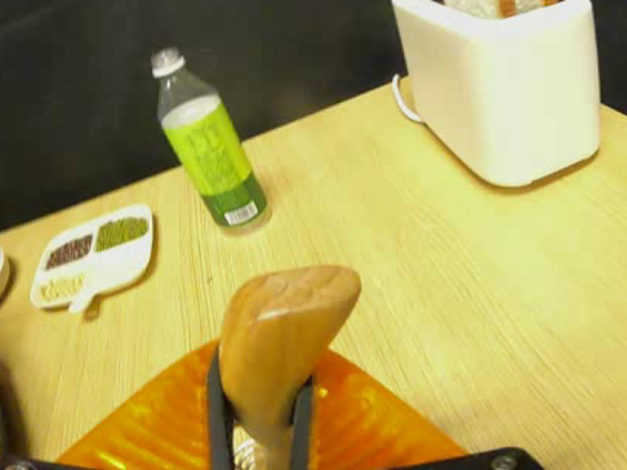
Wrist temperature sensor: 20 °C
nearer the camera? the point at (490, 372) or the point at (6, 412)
The point at (490, 372).

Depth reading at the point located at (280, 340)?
11 centimeters.

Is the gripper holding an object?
Yes, the gripper is holding an object.

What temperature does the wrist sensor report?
The wrist sensor reports a temperature of 20 °C.

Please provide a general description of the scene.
The photo shows a light wooden surface against a dark background, with a white appliance resembling a toaster, a bottle and a white dish holding small grains or beans. In the foreground, orange gripper fingers hold a smooth, rounded, wood-coloured object.

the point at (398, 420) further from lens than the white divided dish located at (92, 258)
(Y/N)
N.

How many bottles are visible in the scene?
There is one bottle visible.

